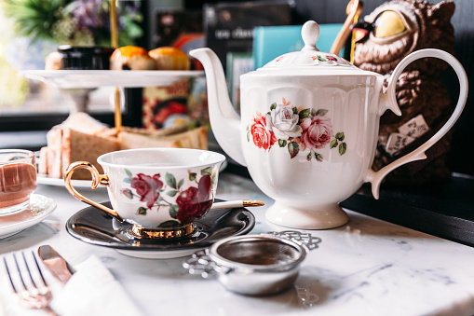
Prompt: At what distance from the camera does the white plate @ (109, 77) appear?
A: 30.5 inches
B: 21.5 inches
C: 15.2 inches
Response: A

Prompt: Tell me the distance from the viewpoint to the metal tea strainer.
A: 30.8 inches
B: 21.0 inches
C: 66.5 inches
D: 45.3 inches
Response: B

Prompt: More than 10 inches between the camera and the teapot lid?
A: No
B: Yes
Response: B

Prompt: If you measured from the camera, would the white teapot or the surface at (74, 145) be closer?
A: the white teapot
B: the surface at (74, 145)
Response: A

